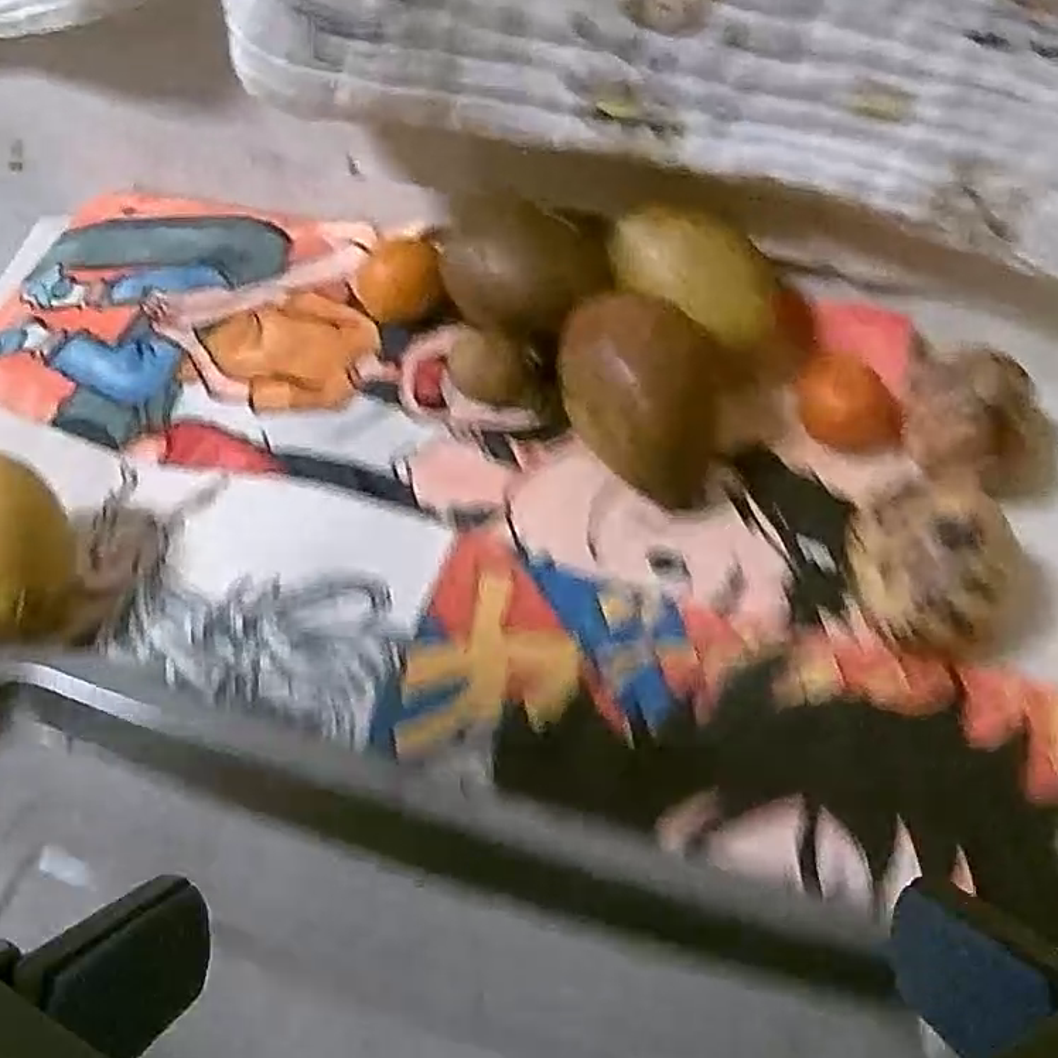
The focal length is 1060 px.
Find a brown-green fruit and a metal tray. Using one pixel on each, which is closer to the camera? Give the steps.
Brown-green fruit: at (644, 382), depth ≈ 32.3 cm
Metal tray: at (447, 976), depth ≈ 24.3 cm
Compare the depths: 24.3 < 32.3
Closer to the camera: metal tray
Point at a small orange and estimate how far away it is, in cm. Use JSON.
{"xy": [847, 408], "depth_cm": 35.3}
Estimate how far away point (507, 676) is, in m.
0.295
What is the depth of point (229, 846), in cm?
26.0
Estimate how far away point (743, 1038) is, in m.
0.235
